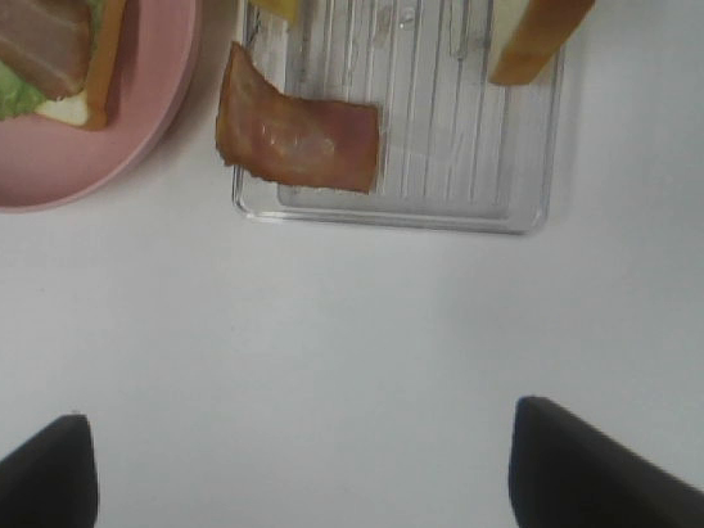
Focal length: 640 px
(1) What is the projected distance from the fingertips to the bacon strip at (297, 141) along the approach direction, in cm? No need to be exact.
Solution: Around 20 centimeters to go.
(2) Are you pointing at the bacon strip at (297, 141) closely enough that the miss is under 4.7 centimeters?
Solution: yes
